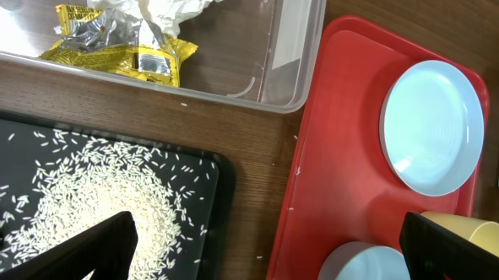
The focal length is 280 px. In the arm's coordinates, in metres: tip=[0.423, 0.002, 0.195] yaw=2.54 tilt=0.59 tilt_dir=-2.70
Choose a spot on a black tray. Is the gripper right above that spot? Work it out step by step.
Black tray: at (19, 154)
Going straight down, the gripper lands at: (207, 168)
Offset right in the picture ~ -0.161 m
Offset up in the picture ~ 0.015 m
Picture right, in the arm's axes = (cos(yaw), sin(yaw)) = (cos(2.54), sin(2.54)) = (-0.824, 0.566)
Picture up, in the arm's axes = (-sin(yaw), cos(yaw)) = (-0.566, -0.824)
Move = offset right * picture right + offset up * picture up = -0.161 * (-0.824, 0.566) + 0.015 * (-0.566, -0.824) = (0.124, -0.103) m
Target = tip + move = (0.423, 0.002) + (0.124, -0.103) = (0.547, -0.101) m
Distance to move = sqrt(0.124**2 + (-0.103)**2) = 0.161 m
Lined up (within 0.02 m)? 0.161 >= 0.02, so no
